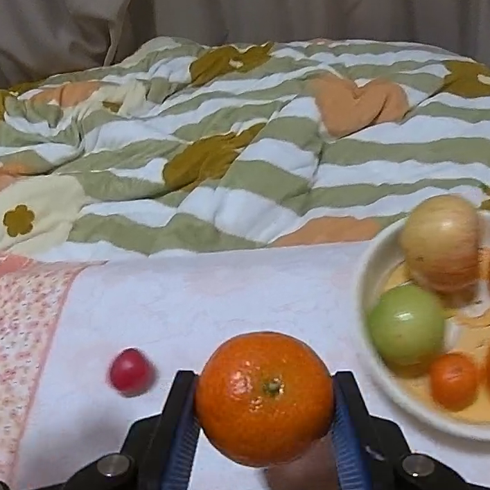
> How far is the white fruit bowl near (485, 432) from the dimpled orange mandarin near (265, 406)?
0.193 meters.
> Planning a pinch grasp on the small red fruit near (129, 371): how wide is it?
0.035 meters.
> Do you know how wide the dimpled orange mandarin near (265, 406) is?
0.034 meters.
